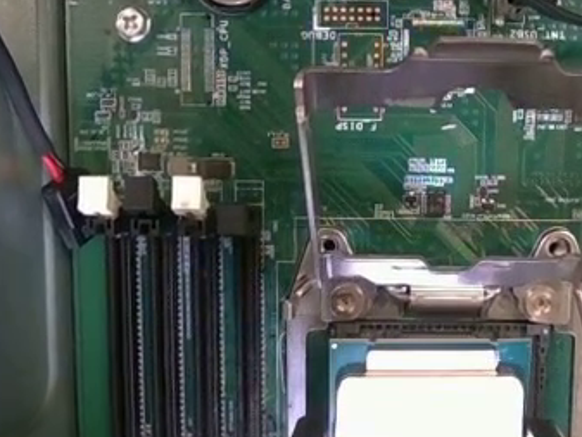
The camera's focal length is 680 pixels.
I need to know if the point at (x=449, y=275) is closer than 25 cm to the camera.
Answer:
Yes.
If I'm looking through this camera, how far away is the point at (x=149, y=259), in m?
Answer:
Around 0.168 m.
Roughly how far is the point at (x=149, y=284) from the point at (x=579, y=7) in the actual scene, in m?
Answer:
roughly 0.122 m
